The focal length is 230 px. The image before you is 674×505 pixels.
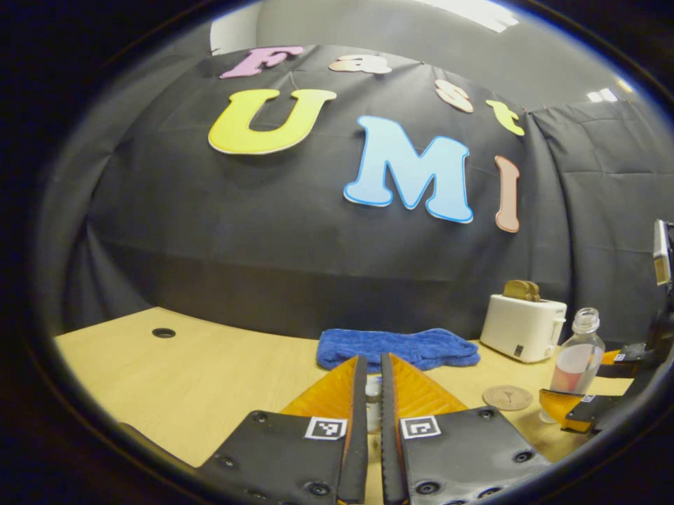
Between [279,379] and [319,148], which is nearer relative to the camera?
[279,379]

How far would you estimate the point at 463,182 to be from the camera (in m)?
0.578

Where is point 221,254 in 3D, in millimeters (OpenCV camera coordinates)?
(-291, 3, 512)

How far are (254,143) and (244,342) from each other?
560 millimetres

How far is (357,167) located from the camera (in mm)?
561

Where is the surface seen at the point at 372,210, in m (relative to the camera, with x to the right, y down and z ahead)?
(0.087, -0.122, 0.551)

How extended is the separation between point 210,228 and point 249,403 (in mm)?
459

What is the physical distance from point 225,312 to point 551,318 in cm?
79.9

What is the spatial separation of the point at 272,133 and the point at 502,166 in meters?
0.788

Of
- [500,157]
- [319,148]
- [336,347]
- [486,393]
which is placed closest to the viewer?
[486,393]

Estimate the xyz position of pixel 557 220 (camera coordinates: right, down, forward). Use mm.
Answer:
(916, -171, 595)

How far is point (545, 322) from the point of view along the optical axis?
31.6 cm

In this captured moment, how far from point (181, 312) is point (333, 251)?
1.585 feet

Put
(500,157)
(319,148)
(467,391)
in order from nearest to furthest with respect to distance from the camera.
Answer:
(467,391) < (319,148) < (500,157)

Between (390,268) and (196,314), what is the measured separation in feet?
1.790

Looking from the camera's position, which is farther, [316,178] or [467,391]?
[316,178]

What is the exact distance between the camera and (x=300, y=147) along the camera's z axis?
557 mm

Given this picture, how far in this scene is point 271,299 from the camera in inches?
20.55

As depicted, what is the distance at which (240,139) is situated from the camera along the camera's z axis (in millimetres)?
509

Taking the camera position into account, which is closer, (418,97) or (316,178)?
(316,178)

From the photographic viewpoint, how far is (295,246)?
531 millimetres

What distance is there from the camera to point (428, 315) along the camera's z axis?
0.543 meters

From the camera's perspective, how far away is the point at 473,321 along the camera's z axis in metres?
0.550
